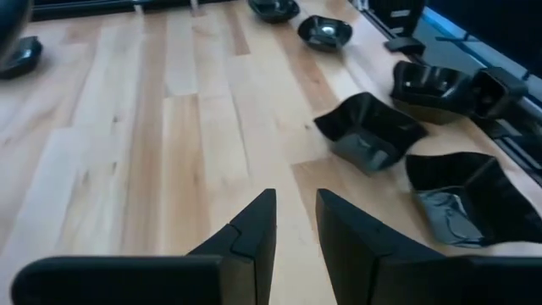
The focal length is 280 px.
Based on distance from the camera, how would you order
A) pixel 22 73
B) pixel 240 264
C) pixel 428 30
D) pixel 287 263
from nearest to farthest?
pixel 240 264
pixel 287 263
pixel 22 73
pixel 428 30

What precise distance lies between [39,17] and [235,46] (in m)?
0.39

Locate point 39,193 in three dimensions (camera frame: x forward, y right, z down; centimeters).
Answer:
(26.5, -22.8, 3.8)

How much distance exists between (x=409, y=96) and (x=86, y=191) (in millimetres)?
379

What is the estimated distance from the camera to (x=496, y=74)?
0.29 m

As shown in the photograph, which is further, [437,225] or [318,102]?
[318,102]

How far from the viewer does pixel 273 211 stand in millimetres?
88

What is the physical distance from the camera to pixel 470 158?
250 mm

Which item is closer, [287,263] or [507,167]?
[287,263]

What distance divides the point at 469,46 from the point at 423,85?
7.749 ft

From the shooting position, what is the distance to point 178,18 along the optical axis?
51.4 centimetres

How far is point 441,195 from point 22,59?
1.853ft

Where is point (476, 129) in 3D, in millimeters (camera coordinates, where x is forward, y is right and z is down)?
(319, 239, -31)

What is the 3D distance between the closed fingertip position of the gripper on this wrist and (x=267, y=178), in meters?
0.17

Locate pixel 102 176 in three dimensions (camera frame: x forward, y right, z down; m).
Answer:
(0.279, -0.174, 0.022)

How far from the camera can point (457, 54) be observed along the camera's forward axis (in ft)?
6.85

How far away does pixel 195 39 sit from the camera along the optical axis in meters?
0.46

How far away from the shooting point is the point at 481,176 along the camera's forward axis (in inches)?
9.74

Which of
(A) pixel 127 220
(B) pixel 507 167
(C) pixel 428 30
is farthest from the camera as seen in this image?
(C) pixel 428 30

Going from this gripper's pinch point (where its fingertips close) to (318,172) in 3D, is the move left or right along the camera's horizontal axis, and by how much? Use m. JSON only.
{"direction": "right", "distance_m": 0.037}

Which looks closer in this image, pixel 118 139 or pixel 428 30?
pixel 118 139

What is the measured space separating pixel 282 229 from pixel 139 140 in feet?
0.64

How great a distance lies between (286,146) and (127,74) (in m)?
0.27

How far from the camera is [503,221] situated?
22.6 cm

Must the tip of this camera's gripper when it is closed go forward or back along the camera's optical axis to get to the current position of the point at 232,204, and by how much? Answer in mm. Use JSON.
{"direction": "forward", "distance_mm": 147}

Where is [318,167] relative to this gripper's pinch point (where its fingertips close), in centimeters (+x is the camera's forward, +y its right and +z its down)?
(17.4, 3.7, -0.7)

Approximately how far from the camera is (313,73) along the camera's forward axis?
1.292 feet
